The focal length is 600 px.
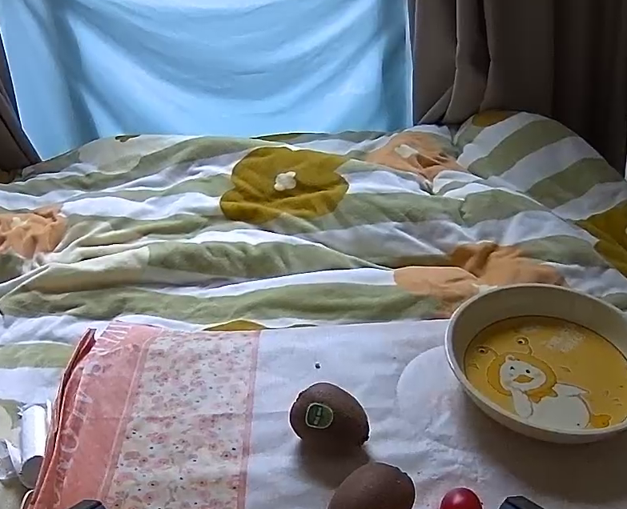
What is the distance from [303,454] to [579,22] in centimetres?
139.7

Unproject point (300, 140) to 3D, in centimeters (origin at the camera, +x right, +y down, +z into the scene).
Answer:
(-3.1, -28.8, 148.4)

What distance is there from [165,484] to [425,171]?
1.026m

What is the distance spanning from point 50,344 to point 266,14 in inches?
43.37

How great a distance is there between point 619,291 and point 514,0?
769 mm

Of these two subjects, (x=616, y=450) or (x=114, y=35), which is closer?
(x=616, y=450)

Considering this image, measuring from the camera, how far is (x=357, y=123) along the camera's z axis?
5.644 feet

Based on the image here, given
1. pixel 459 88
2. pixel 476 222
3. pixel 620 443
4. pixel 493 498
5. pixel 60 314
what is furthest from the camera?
pixel 459 88

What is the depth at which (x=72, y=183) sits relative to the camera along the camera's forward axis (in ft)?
4.515

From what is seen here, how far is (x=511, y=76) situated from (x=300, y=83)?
1.970 ft

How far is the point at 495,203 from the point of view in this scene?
1078 mm

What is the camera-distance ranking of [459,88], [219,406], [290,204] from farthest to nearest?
[459,88], [290,204], [219,406]

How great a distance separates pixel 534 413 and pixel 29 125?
1.704m

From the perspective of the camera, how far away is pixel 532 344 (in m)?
0.530

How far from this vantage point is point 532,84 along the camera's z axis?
1387 mm

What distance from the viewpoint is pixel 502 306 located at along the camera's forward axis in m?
0.560

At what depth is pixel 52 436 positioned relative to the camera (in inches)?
16.84

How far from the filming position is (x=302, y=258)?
1.017 meters

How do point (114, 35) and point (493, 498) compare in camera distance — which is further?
point (114, 35)

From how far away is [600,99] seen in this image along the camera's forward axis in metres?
1.469

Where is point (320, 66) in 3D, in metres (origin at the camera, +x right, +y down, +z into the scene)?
(0.022, -0.541, 1.657)

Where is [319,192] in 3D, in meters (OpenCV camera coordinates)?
(0.011, -0.119, 1.139)

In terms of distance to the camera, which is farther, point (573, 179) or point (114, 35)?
point (114, 35)
